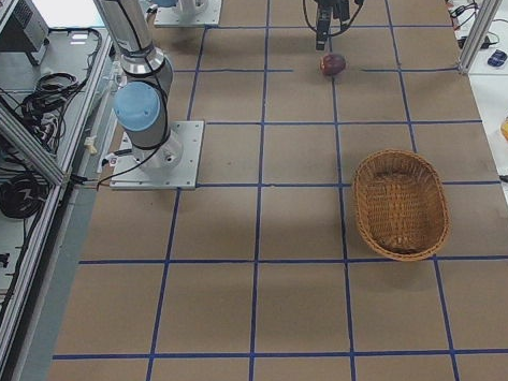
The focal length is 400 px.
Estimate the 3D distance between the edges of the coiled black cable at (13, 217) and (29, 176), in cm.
21.2
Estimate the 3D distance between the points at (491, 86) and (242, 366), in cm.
130.7
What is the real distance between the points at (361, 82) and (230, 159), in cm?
54.7
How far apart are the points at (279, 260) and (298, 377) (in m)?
0.295
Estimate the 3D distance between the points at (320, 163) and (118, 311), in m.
0.692
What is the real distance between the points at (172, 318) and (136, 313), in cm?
9.2
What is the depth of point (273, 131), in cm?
128.7
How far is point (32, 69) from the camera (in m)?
2.339
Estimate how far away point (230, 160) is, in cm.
122.9
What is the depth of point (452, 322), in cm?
97.8
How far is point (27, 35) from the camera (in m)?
2.196
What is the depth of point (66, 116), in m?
2.180
